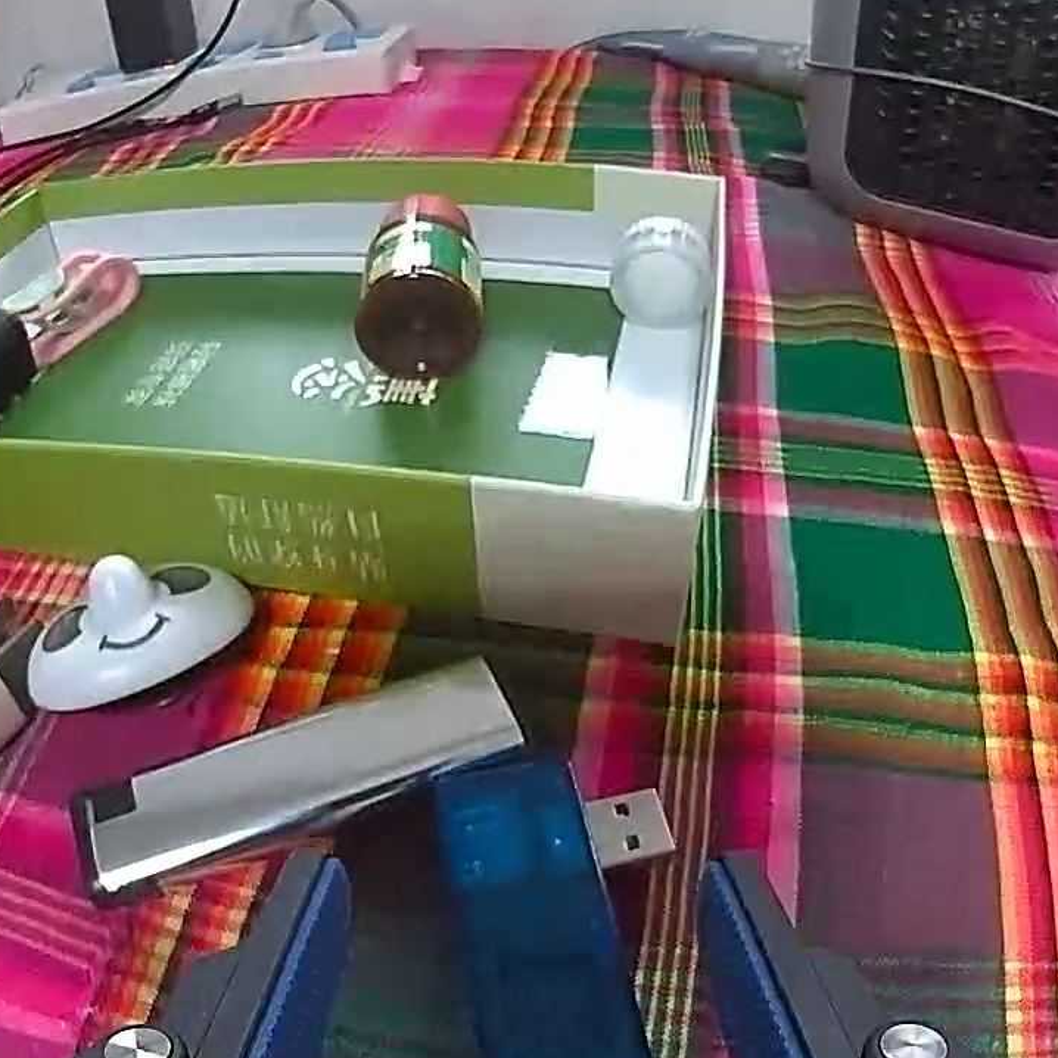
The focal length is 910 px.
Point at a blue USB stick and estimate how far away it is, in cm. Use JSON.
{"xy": [545, 955], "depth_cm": 11.8}
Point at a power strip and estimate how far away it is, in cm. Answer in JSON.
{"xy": [226, 69], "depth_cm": 40.4}
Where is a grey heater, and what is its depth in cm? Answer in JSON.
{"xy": [980, 97], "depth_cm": 23.3}
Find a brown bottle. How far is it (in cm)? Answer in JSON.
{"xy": [417, 285], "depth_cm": 20.3}
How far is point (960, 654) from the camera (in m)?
0.165
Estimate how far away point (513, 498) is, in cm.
14.9
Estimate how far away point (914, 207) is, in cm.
26.9
